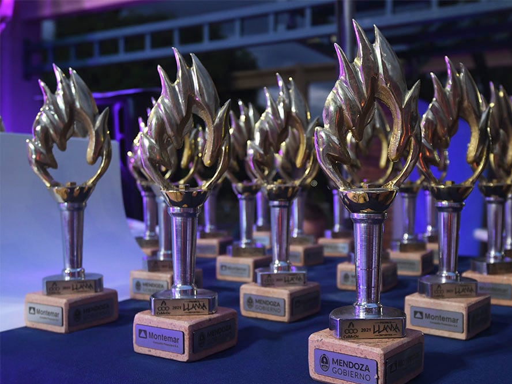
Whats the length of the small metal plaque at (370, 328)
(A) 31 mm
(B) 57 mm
B
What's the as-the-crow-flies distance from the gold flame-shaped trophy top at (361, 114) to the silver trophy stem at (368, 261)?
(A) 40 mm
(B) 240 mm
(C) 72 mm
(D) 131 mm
D
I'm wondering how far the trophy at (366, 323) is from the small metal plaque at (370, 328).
6 mm
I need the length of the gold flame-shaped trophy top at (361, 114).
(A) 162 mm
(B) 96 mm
A
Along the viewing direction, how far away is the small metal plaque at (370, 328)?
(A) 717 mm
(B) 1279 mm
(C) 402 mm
A
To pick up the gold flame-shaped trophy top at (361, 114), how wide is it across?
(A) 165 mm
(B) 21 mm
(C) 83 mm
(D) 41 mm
C
